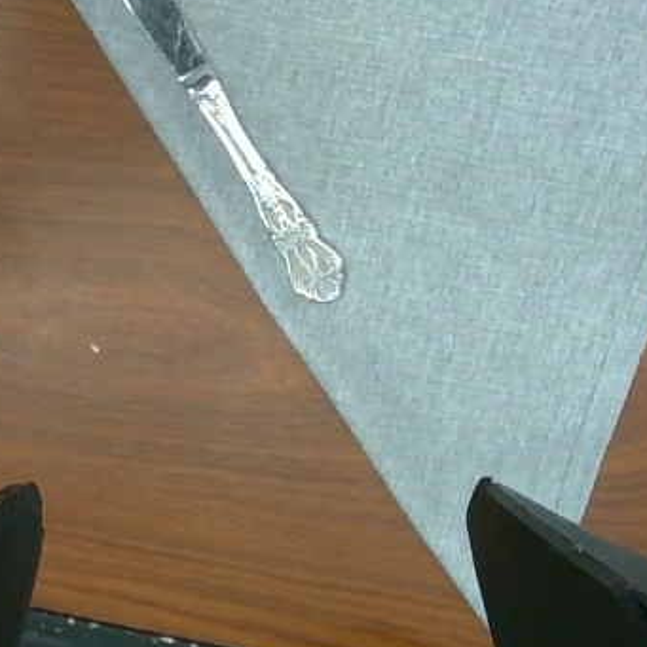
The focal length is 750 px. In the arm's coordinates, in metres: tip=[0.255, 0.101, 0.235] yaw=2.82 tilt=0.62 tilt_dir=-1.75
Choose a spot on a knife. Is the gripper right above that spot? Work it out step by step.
Knife: pixel (314, 262)
Where the gripper would land: (303, 323)
Offset right in the image: about 0.004 m
Offset up in the image: about 0.029 m
Image right, in the arm's axes = (cos(yaw), sin(yaw)) = (cos(2.82), sin(2.82)) = (-0.949, 0.316)
Image up, in the arm's axes = (-sin(yaw), cos(yaw)) = (-0.316, -0.949)
Move = offset right * image right + offset up * image up = 0.004 * (-0.949, 0.316) + 0.029 * (-0.316, -0.949) = (-0.013, -0.026) m
Goal = tip + move = (0.255, 0.101) + (-0.013, -0.026) = (0.242, 0.075) m
Length of the move = sqrt((-0.013)^2 + (-0.026)^2) = 0.029 m
Lined up (within 0.02 m)? 0.029 >= 0.02, so no
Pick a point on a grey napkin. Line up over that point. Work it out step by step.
Grey napkin: pixel (496, 118)
Where the gripper would land: (303, 323)
Offset right in the image: about 0.083 m
Offset up in the image: about 0.093 m
Image right, in the arm's axes = (cos(yaw), sin(yaw)) = (cos(2.82), sin(2.82)) = (-0.949, 0.316)
Image up, in the arm's axes = (-sin(yaw), cos(yaw)) = (-0.316, -0.949)
Move = offset right * image right + offset up * image up = 0.083 * (-0.949, 0.316) + 0.093 * (-0.316, -0.949) = (-0.108, -0.062) m
Goal = tip + move = (0.255, 0.101) + (-0.108, -0.062) = (0.147, 0.039) m
Length of the move = sqrt((-0.108)^2 + (-0.062)^2) = 0.125 m
Lined up before moving (within 0.02 m)? 0.125 >= 0.02, so no
